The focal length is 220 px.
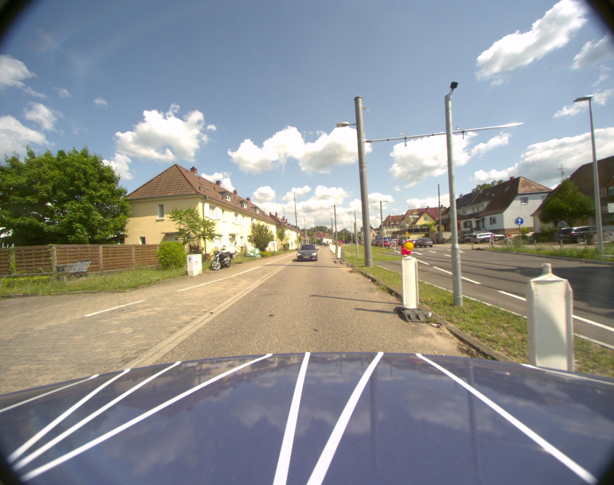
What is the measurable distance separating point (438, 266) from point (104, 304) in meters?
14.9

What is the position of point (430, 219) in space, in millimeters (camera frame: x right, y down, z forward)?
(39098, -8111, 69116)

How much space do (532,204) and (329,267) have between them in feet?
136

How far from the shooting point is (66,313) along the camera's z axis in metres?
5.69

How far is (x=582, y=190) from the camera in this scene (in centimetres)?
2560

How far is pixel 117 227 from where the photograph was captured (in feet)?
58.2

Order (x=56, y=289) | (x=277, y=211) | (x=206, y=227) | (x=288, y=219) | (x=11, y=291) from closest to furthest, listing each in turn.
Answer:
(x=56, y=289)
(x=11, y=291)
(x=206, y=227)
(x=277, y=211)
(x=288, y=219)

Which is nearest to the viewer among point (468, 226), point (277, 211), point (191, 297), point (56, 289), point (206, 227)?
point (191, 297)

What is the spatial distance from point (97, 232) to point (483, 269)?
1027 inches

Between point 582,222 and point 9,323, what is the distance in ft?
141

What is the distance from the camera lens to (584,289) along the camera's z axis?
20.2 ft

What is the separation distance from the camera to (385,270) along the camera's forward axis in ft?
36.5

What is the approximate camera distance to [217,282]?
969cm

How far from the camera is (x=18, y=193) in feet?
51.8

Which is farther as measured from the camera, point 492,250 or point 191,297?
point 492,250

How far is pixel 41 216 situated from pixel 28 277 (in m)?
13.8

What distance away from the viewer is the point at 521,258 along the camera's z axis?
13.9 metres

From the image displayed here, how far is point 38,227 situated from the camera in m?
15.4

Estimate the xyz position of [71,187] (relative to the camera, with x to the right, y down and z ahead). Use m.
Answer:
(-17.53, -4.23, 15.95)

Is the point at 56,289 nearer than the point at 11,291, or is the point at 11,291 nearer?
the point at 56,289

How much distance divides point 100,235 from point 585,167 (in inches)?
2110

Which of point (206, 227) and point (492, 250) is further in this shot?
point (492, 250)

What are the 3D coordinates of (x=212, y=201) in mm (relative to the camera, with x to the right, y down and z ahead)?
(-9525, -4319, 21555)
